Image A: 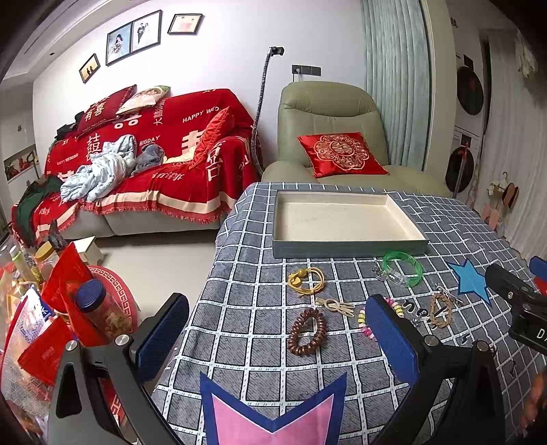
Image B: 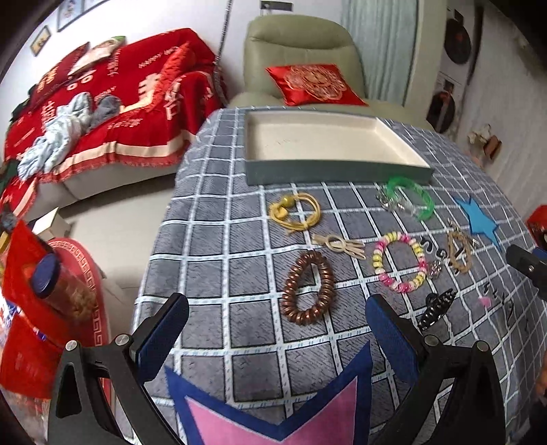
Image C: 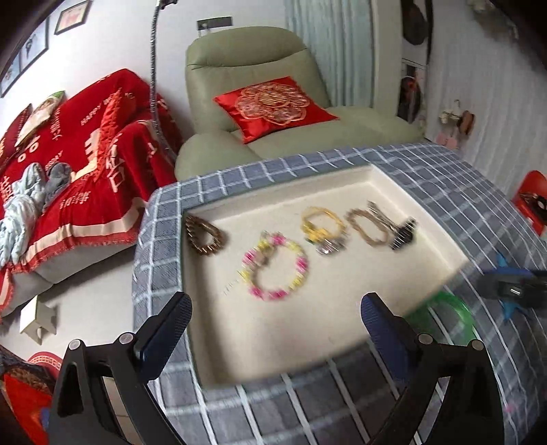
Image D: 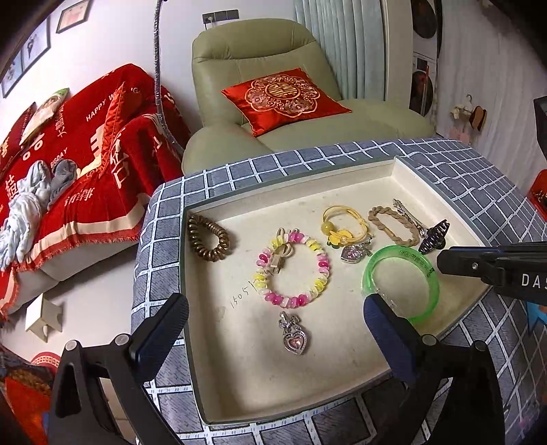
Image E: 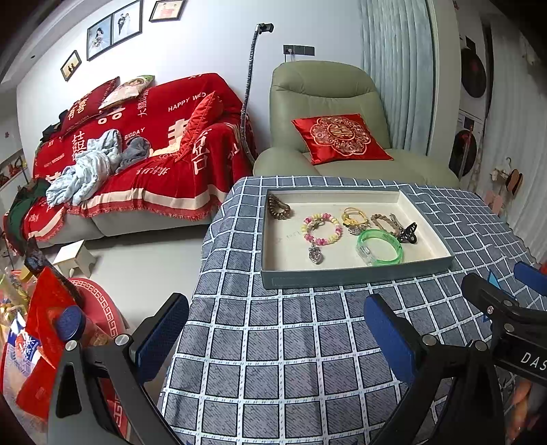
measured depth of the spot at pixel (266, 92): 140.1 cm.
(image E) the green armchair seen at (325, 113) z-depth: 107.2 cm.
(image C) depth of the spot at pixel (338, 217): 25.9 cm.
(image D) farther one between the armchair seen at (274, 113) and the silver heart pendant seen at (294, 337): The armchair.
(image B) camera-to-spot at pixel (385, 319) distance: 8.2 cm.
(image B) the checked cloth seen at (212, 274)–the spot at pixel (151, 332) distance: 10.6 cm.
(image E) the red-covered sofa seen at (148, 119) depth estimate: 116.3 cm.
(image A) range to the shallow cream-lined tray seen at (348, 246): 32.2 cm.
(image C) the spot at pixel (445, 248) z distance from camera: 19.7 cm.
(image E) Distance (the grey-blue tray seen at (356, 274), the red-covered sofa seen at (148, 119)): 163.3 cm.
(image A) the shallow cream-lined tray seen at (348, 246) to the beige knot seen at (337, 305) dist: 10.3 cm.
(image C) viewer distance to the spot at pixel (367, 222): 24.8 cm.
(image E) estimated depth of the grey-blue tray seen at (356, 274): 24.2 cm.
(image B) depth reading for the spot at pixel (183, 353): 12.8 cm.
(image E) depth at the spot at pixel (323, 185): 48.2 cm.
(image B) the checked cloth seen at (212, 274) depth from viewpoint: 17.6 cm.
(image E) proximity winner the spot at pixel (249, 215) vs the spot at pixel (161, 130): The spot at pixel (249, 215).
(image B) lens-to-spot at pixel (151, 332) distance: 7.0 cm.
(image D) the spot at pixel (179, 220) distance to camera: 25.6 cm.
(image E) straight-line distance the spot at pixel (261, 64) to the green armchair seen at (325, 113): 76.6 cm.
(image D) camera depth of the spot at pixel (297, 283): 17.7 cm.
